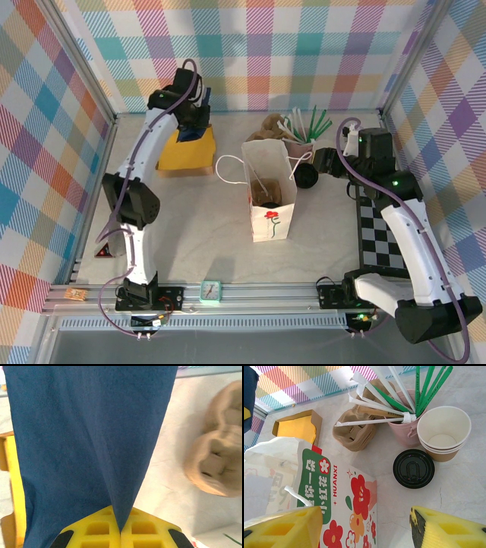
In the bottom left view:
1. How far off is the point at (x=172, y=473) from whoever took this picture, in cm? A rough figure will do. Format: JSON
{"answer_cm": 33}
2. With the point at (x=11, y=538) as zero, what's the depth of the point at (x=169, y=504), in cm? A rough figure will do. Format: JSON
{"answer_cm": 7}
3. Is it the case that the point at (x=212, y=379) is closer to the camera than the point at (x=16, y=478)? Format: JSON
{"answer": false}
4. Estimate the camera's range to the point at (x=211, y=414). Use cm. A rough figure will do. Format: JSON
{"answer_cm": 28}
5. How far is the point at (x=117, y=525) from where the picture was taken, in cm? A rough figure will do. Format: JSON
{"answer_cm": 7}
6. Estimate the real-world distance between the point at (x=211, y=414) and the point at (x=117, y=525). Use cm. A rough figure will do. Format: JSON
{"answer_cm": 30}
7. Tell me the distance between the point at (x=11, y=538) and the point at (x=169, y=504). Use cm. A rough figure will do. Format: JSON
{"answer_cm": 30}
